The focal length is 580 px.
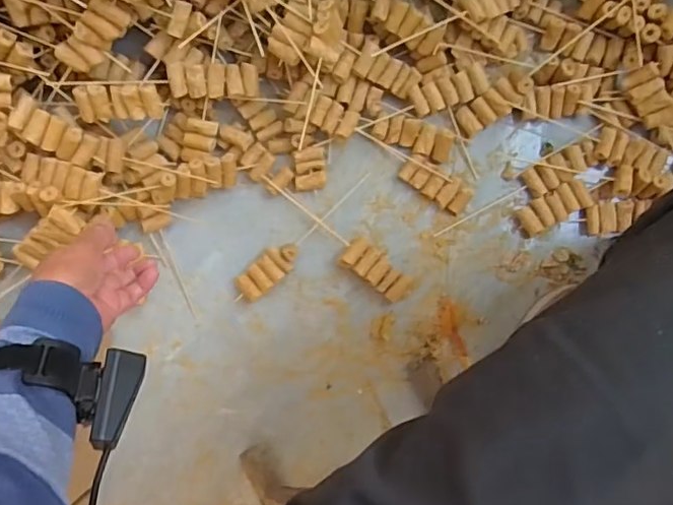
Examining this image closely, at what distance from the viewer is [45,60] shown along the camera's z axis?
27.04 inches

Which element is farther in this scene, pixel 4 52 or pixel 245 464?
pixel 245 464

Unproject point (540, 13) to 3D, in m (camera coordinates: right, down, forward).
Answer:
(0.256, -0.299, 0.714)

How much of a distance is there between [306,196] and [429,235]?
0.164 metres

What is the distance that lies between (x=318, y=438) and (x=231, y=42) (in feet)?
1.619

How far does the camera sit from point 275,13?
0.636 metres

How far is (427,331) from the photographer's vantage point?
0.720m

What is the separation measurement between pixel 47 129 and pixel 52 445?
40.3 centimetres

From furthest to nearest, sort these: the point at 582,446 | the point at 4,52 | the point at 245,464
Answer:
the point at 245,464
the point at 4,52
the point at 582,446

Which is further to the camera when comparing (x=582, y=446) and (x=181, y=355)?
(x=181, y=355)

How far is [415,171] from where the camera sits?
720mm

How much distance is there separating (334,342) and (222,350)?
0.469 ft

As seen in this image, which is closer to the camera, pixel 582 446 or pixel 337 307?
pixel 582 446

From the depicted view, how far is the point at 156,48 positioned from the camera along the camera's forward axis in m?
0.660

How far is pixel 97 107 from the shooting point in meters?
0.641

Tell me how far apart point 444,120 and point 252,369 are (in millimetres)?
403

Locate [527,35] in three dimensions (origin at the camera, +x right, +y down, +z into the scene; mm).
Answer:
(240, -273, 717)

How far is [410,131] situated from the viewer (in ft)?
2.358

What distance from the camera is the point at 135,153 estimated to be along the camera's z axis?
0.683m

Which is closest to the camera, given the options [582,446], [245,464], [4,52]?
[582,446]

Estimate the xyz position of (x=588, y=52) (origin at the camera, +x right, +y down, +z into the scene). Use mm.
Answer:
(313, -249, 709)

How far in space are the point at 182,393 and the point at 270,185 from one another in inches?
11.33

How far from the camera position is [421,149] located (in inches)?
28.33
